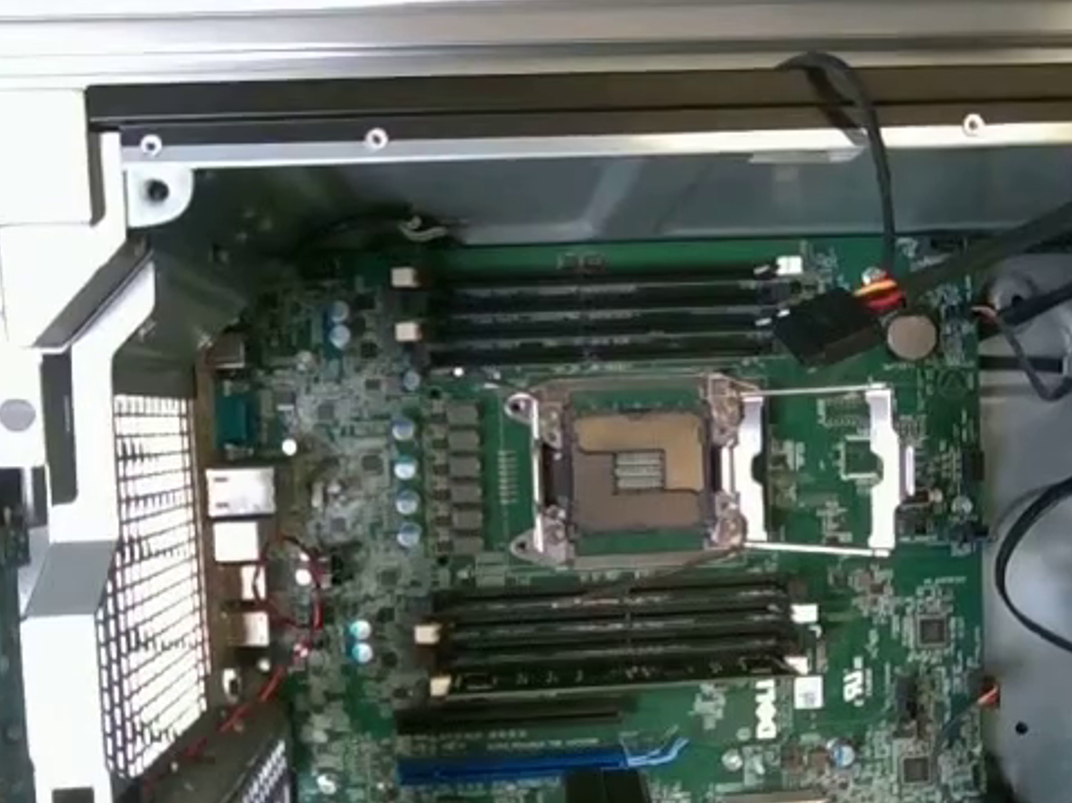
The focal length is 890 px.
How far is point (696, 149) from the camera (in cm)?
20.0
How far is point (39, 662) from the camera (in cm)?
19.7
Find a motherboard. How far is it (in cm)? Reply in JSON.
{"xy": [579, 530], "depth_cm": 35.0}
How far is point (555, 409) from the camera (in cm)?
34.5
